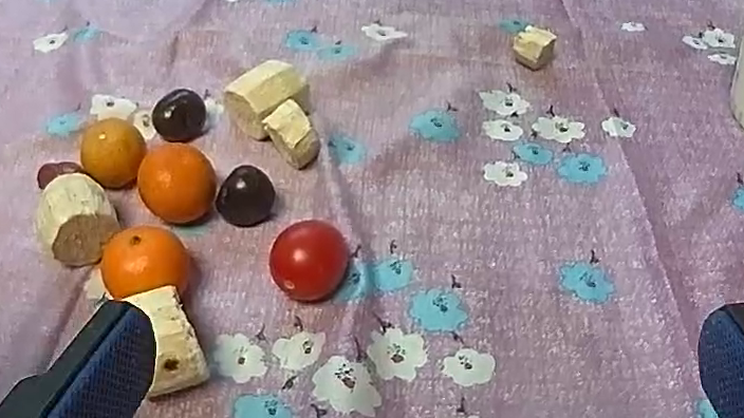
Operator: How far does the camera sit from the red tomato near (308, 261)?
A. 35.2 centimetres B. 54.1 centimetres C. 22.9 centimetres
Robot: C. 22.9 centimetres
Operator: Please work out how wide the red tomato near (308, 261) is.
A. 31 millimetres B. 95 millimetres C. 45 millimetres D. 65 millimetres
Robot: A. 31 millimetres
